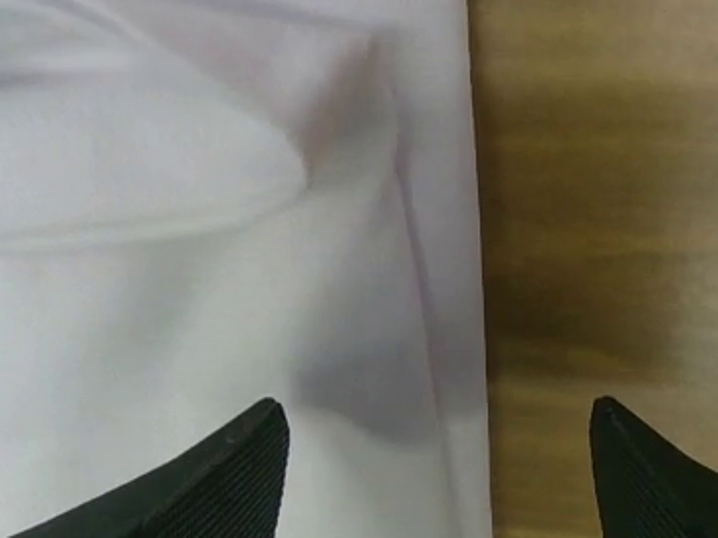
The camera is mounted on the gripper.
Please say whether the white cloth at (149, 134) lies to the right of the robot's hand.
No.

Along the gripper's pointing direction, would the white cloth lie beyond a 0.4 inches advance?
Yes.

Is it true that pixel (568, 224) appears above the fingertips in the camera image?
Yes.

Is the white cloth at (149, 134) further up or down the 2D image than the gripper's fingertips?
Up.

